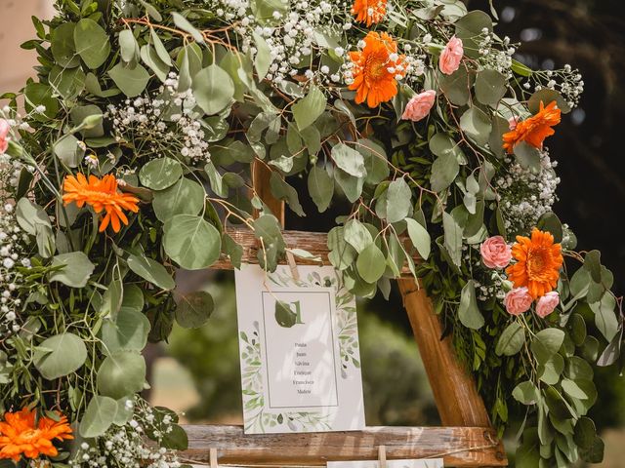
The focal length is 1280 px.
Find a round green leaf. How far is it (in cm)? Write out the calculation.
Pixel: (191, 242)
Endpoints: (165, 223), (217, 259)
Size in pixels = sqrt((217 - 165)^2 + (259 - 223)^2) = 63 px
Actual size: about 7.2 cm
Distance from the camera = focal length * actual size / size in pixels = 1280 * 7.2 / 63 = 146.3 cm
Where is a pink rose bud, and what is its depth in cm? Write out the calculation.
Pixel: (451, 56)
Endpoints: (445, 74), (457, 38)
Size in pixels = sqrt((457 - 445)^2 + (74 - 38)^2) = 38 px
Actual size: about 4.8 cm
Distance from the camera = focal length * actual size / size in pixels = 1280 * 4.8 / 38 = 161.7 cm
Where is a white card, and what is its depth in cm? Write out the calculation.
Pixel: (298, 351)
Endpoints: (282, 265), (312, 431)
Size in pixels = sqrt((312 - 282)^2 + (431 - 265)^2) = 169 px
Actual size: about 21.7 cm
Distance from the camera = focal length * actual size / size in pixels = 1280 * 21.7 / 169 = 164.4 cm
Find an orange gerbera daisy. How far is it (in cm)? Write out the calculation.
Pixel: (100, 198)
Endpoints: (64, 180), (136, 212)
Size in pixels = sqrt((136 - 64)^2 + (212 - 180)^2) = 79 px
Actual size: about 8.6 cm
Distance from the camera = focal length * actual size / size in pixels = 1280 * 8.6 / 79 = 139.3 cm
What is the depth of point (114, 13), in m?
1.496
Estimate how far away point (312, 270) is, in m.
1.676
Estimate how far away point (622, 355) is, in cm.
176.3
